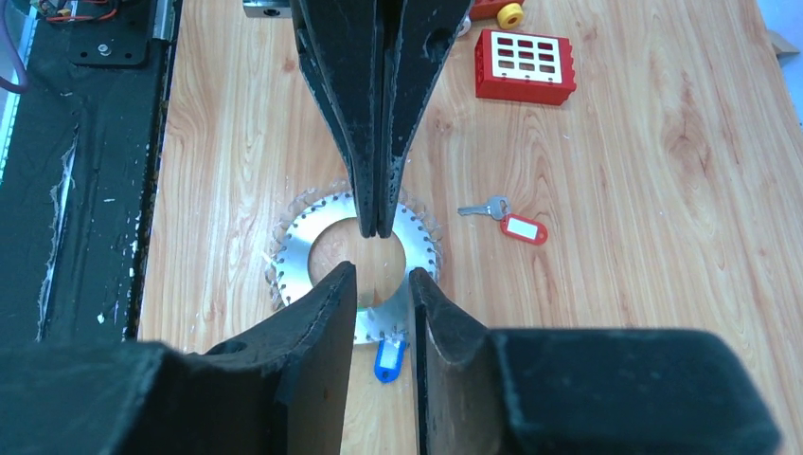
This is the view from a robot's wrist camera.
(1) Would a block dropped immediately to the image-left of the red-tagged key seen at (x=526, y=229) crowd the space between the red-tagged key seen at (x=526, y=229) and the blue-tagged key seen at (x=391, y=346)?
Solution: yes
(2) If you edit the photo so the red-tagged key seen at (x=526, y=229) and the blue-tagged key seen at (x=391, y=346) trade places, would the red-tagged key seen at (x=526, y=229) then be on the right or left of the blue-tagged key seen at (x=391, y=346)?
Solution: left
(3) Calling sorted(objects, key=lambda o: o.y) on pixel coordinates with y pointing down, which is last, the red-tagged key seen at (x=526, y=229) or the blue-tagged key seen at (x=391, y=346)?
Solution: the blue-tagged key
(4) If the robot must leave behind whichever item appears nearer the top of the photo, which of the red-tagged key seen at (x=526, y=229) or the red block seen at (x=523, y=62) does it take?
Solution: the red-tagged key
